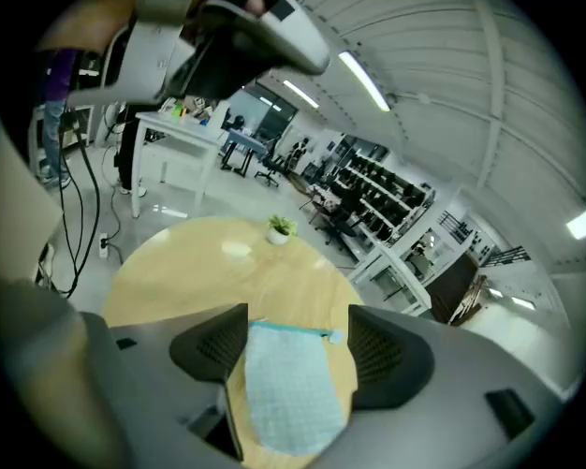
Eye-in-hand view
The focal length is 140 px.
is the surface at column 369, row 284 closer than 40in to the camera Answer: No.
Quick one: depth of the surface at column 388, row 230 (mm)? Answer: Approx. 2205mm.
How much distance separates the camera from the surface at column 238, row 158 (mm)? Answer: Approx. 3600mm.
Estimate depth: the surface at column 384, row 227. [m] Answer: Approx. 2.332m.
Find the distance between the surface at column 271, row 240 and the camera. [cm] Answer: Approx. 38.7cm.
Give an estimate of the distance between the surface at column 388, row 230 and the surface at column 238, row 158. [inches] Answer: Approx. 161.4in.
